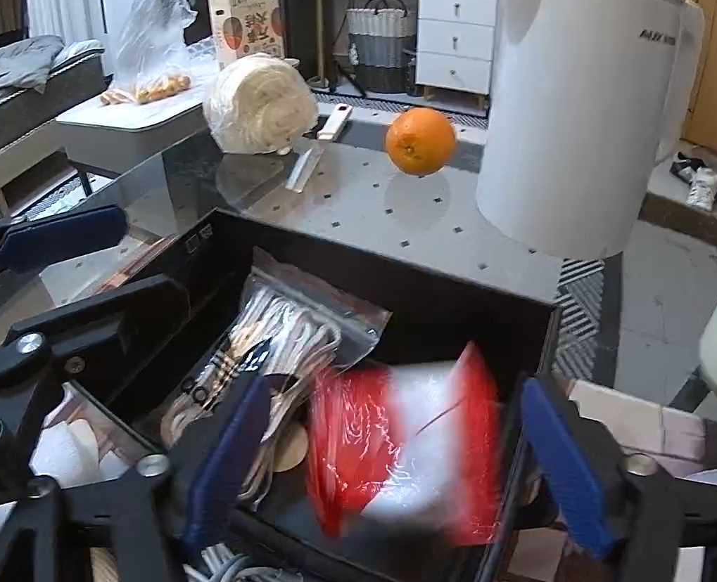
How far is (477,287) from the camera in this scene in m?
0.168

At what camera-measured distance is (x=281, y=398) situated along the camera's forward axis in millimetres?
178

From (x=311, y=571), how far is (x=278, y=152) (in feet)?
1.328

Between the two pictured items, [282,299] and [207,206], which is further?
[207,206]

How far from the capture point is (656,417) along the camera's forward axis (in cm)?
19.0

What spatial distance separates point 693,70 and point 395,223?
12.24 inches

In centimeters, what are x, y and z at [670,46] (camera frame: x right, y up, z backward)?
(19.8, 15.8, -19.0)

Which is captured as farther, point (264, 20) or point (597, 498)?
point (264, 20)

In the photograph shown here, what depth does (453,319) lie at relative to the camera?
18.4 centimetres

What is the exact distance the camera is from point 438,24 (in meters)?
1.578

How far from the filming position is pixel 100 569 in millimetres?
140

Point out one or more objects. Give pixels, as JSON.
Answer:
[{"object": "red bag", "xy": [402, 452]}]

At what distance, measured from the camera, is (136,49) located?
0.916 metres

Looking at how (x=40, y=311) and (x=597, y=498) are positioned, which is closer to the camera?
(x=597, y=498)

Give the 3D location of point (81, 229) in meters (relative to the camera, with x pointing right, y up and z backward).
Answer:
(-0.112, 0.023, -0.147)

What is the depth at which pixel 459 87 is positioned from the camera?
173.7 centimetres

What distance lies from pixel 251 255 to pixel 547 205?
0.688ft

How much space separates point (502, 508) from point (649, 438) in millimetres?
139
